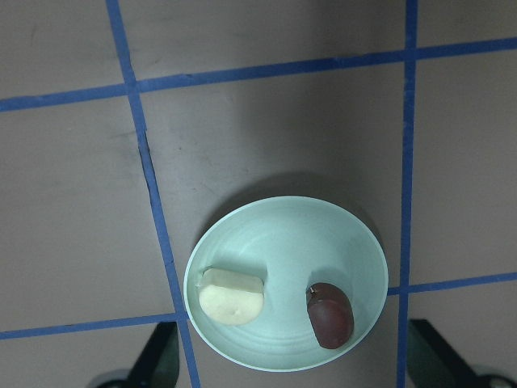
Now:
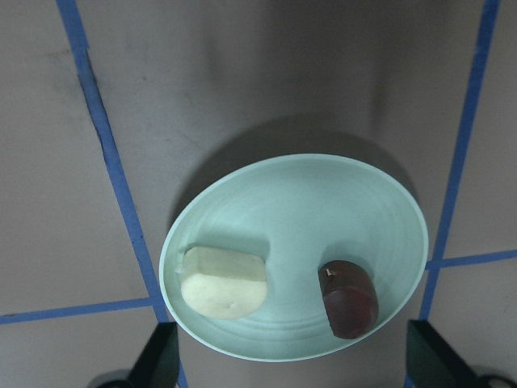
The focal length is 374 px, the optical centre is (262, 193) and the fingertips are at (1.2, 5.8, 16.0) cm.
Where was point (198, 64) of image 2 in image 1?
[215, 138]
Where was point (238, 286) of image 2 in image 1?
[241, 296]
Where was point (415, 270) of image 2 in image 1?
[381, 291]
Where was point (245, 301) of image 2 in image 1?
[247, 308]
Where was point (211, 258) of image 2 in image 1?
[222, 275]
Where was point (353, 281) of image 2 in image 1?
[332, 297]
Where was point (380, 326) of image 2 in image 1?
[359, 339]
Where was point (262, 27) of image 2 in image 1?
[256, 114]
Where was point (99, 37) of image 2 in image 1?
[153, 123]
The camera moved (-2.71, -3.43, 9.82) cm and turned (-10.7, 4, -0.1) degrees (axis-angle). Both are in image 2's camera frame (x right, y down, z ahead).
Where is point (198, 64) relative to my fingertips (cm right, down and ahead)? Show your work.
In image 1: (215, 138)
Lens distortion: small, but there's too little parallax to triangulate reliably
Depth ~ 22.0 cm
Right of the camera = (x - centre x) * depth / focal length = (198 - 262) * 22.0 / 374 = -3.8 cm
Down from the camera = (y - centre y) * depth / focal length = (64 - 193) * 22.0 / 374 = -7.6 cm
From the fingertips = (right, down, depth) - fingertips = (-3.8, -7.6, 22.0) - (1.2, 5.8, 16.0) = (-5.0, -13.4, 6.0) cm
Between the fingers? no
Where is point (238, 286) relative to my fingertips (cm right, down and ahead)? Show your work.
In image 1: (241, 296)
Lens distortion: small
With the camera's turn undone = (241, 296) rotated by (10.7, -4, 0.1) degrees = (216, 224)
Disparity in y = 224 - 286 = -62 px
Pixels from centre = 224 - 193 = 31 px
Depth = (focal length * move down - pixels from centre * move ahead) / disparity = (374 * (-3.43) - 31 * 9.82) / (-62) = (-1282.82 - 304.42) / (-62) = -1587.24 / (-62) = 25.6 cm
Right of the camera = (x - centre x) * depth / focal length = (238 - 262) * 25.6 / 374 = -1.6 cm
Down from the camera = (y - centre y) * depth / focal length = (286 - 193) * 25.6 / 374 = 6.4 cm
From the fingertips = (right, down, depth) - fingertips = (-1.6, 6.4, 25.6) - (1.2, 5.8, 16.0) = (-2.8, 0.6, 9.6) cm
Between the fingers? no
